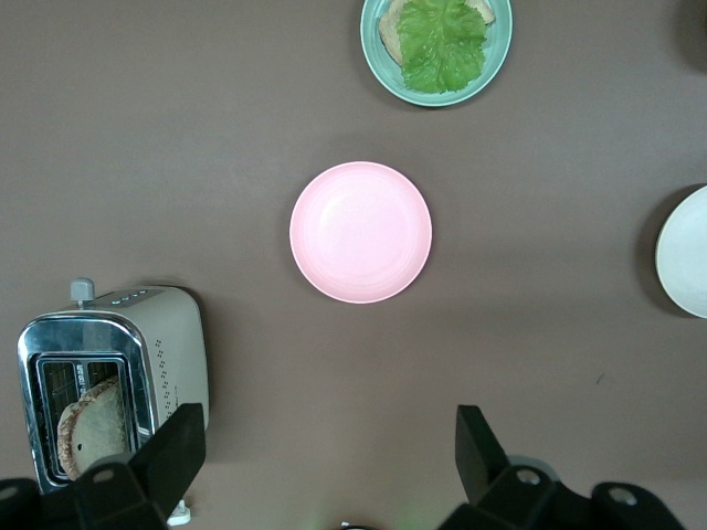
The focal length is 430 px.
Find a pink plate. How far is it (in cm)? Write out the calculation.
Pixel: (360, 232)
Edge pixels: (289, 232), (432, 232)
Apparent size = 432 - 289 = 143 px
True size ≈ 20.2 cm
Depth = focal length × true size / apparent size = 430 × 20.2 / 143 = 60.7 cm
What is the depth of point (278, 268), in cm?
63.8
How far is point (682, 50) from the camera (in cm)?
57.6
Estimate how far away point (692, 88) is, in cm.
58.3
